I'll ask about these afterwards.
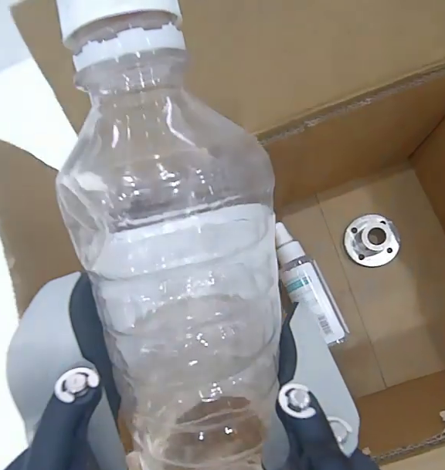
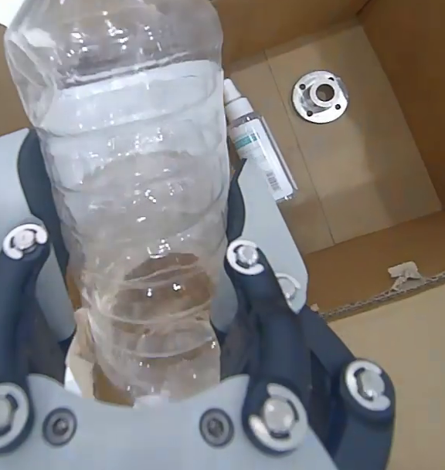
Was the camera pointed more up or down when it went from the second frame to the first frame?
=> up
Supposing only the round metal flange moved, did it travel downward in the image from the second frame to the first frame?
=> yes
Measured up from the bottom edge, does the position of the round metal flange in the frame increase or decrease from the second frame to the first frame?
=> decrease
